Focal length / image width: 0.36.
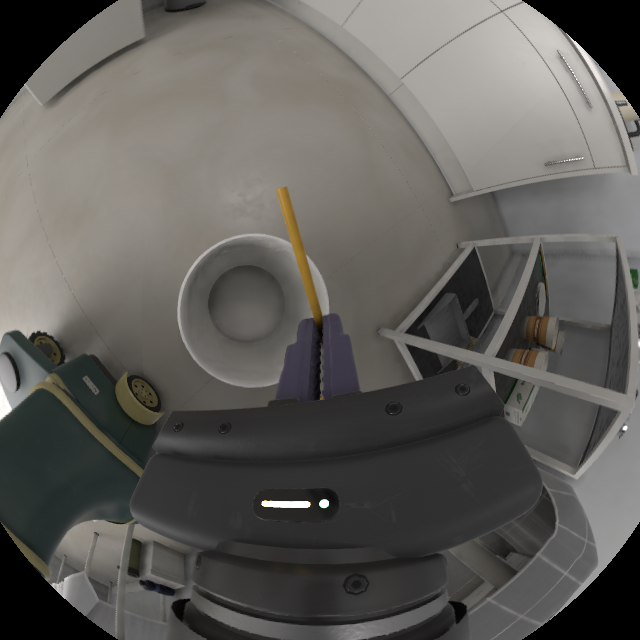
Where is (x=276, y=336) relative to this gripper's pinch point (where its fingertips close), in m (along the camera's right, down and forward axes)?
(-0.117, 0.038, 0.445)

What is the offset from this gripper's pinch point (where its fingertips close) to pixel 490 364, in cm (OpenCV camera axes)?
(36.2, 8.9, 23.3)

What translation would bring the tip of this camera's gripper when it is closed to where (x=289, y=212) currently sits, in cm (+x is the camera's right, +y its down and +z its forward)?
(-1.7, -6.0, -4.7)

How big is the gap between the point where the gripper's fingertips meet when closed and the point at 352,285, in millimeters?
598

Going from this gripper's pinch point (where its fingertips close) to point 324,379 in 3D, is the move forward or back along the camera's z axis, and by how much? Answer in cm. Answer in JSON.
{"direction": "back", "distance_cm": 6.0}

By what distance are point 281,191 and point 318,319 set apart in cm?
7.9

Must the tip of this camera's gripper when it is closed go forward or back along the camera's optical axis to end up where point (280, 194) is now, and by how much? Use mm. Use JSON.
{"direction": "back", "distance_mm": 52}

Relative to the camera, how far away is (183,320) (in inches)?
13.39

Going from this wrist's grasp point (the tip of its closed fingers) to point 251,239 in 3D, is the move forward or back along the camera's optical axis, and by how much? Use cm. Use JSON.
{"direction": "forward", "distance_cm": 21.6}

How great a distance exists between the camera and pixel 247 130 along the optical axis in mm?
524

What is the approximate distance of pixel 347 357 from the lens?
10.1 centimetres

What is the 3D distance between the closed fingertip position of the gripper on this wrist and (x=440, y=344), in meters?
0.498

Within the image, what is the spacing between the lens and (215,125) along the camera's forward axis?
1.579 ft

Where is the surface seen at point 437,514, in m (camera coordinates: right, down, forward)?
(0.022, 0.036, 0.027)

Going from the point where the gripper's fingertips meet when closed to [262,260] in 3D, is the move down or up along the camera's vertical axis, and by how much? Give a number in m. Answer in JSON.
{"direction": "up", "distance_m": 0.149}

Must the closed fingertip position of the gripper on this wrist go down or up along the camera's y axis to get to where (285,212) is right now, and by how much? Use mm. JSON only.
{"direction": "up", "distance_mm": 60}

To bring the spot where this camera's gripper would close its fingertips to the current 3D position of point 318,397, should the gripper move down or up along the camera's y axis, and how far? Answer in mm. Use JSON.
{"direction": "down", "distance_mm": 30}

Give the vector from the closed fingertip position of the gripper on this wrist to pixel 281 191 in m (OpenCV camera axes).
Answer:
(-0.020, -0.069, -0.053)
